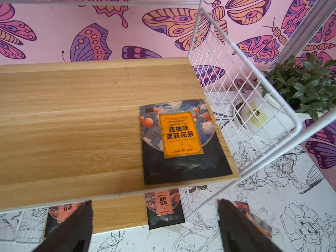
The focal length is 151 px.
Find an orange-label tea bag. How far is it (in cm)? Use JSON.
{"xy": [182, 135], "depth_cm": 15.7}
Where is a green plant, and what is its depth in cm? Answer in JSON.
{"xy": [307, 86], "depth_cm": 32.3}
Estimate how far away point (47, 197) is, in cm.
12.4
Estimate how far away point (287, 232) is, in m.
0.339
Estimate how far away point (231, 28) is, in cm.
45.4
